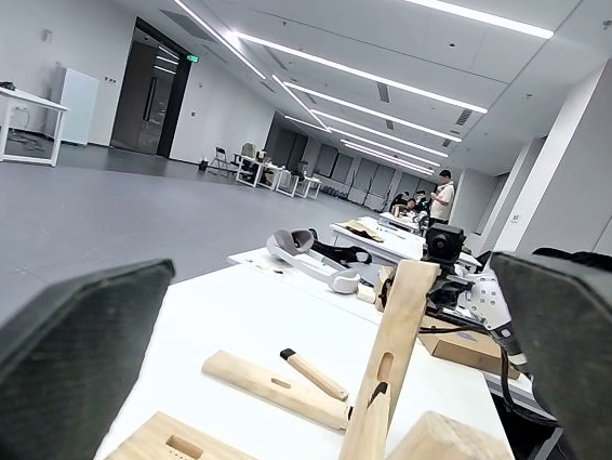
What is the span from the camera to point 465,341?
80.0 cm

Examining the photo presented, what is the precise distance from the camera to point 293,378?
0.506 m

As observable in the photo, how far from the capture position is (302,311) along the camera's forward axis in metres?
0.765

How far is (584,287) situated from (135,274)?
3.66 inches

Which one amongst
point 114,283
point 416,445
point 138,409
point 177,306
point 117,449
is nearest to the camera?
point 114,283

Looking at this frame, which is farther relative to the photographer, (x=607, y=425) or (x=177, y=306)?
(x=177, y=306)

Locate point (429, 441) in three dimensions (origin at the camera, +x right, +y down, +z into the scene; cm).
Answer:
(4.9, 8.4, 12.4)

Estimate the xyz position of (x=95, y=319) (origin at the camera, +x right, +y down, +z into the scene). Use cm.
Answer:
(-3.9, 1.7, 6.1)

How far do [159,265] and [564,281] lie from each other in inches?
3.67

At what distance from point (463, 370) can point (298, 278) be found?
49.3cm

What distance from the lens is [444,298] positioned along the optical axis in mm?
388

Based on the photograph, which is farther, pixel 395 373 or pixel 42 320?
pixel 395 373

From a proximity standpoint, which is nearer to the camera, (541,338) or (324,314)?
(541,338)

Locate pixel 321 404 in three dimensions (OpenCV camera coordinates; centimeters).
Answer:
(2.1, 23.7, 43.1)

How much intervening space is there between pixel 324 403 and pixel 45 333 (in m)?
0.448

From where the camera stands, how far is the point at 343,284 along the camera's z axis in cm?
94.5

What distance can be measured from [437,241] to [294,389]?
0.278 m

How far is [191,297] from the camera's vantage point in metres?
0.657

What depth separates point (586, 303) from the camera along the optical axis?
0.190 feet

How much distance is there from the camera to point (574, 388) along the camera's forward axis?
0.194 ft

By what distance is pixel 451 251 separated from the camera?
378 mm

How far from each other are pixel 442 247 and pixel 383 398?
7.27 inches

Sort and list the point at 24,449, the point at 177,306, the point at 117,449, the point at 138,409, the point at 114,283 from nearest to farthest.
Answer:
the point at 24,449 → the point at 114,283 → the point at 117,449 → the point at 138,409 → the point at 177,306
